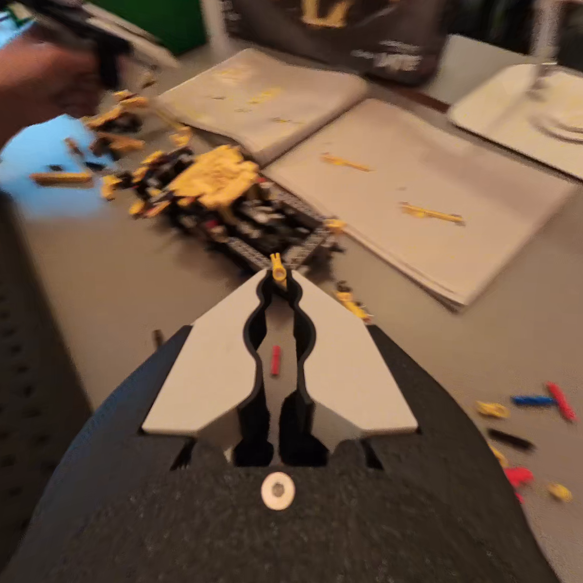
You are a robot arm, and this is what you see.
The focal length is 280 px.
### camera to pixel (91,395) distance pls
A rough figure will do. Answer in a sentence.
The depth is 0.22 m.

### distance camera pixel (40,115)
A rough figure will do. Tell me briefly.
Around 0.33 m.

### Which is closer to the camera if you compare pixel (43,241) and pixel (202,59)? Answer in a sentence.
I'd say pixel (43,241).

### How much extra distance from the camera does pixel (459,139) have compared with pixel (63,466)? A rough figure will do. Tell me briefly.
Looks like 0.28 m.

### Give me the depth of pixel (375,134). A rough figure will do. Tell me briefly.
Roughly 0.35 m from the viewpoint.

